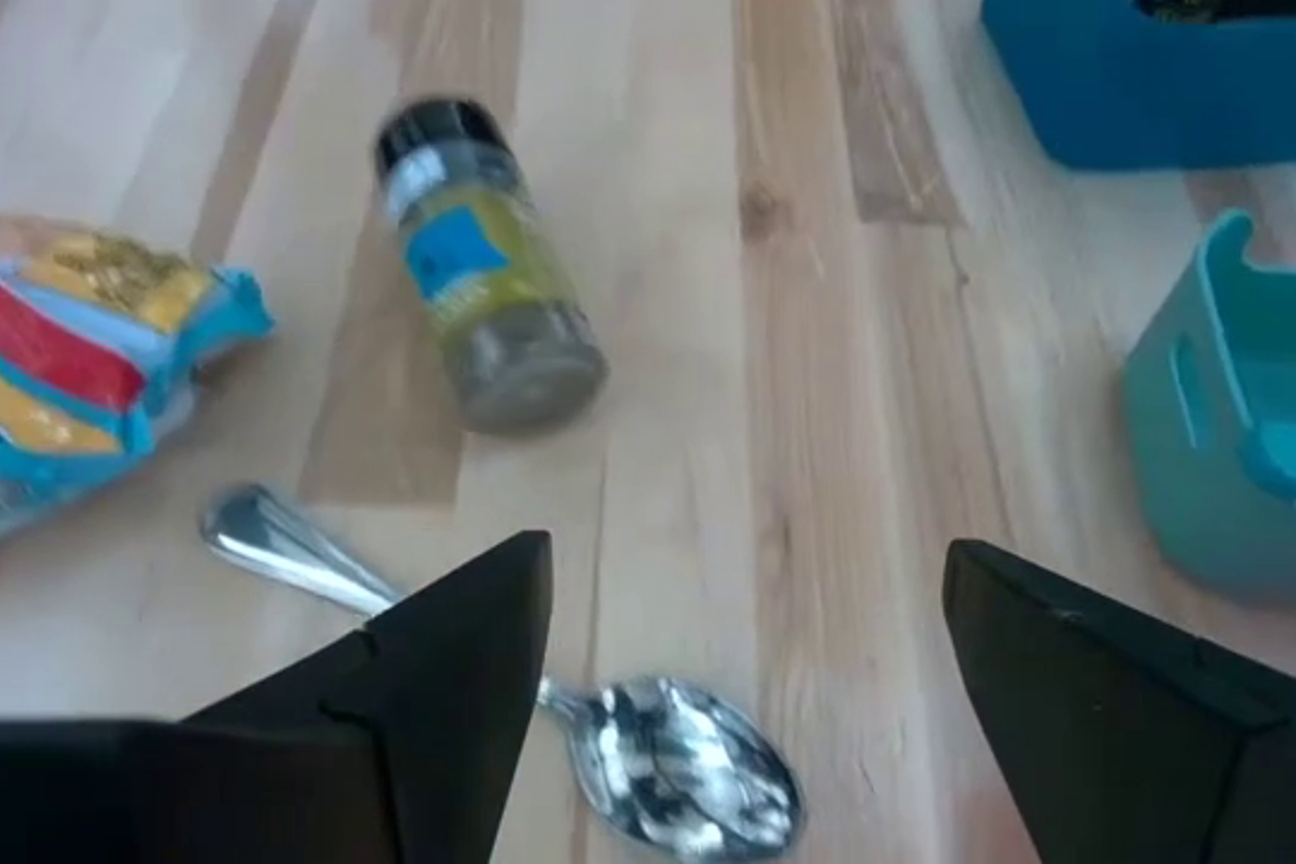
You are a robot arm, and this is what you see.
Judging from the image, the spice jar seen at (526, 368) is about 0.107 m long.
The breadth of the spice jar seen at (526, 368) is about 0.038 m.
